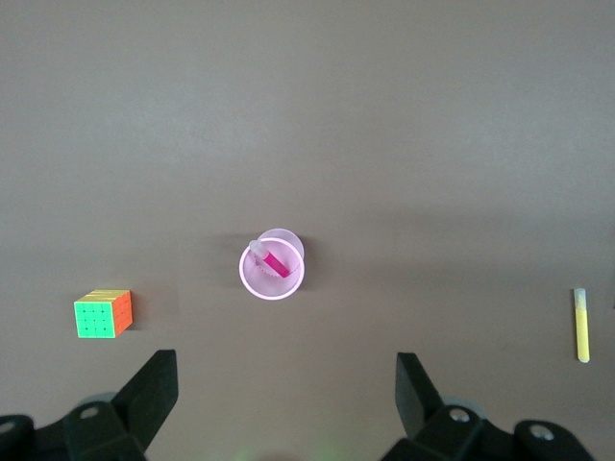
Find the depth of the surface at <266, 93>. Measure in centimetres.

About 56.7 cm.

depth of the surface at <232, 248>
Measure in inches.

Somewhere near 24.2 in.

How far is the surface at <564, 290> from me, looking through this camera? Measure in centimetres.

61.9 cm.

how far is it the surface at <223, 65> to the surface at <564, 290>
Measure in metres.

Just about 0.661 m.

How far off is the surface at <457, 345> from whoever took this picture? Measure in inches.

Somewhere near 25.2 in.

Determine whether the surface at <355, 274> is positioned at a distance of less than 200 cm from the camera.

yes

